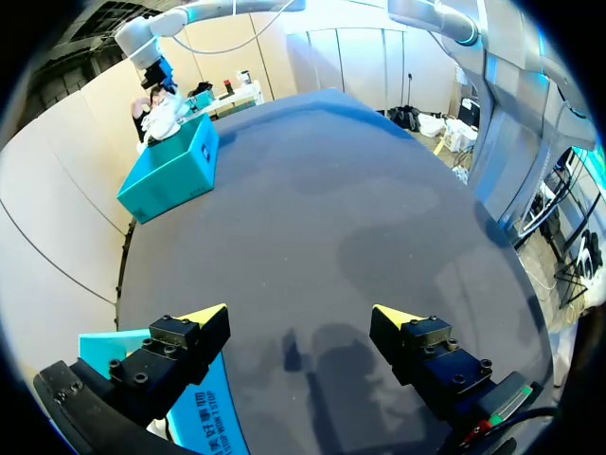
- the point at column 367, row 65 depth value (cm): 158
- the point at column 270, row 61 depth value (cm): 154
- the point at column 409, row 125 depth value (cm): 190
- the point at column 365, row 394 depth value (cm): 20
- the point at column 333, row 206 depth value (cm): 41
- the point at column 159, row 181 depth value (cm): 43
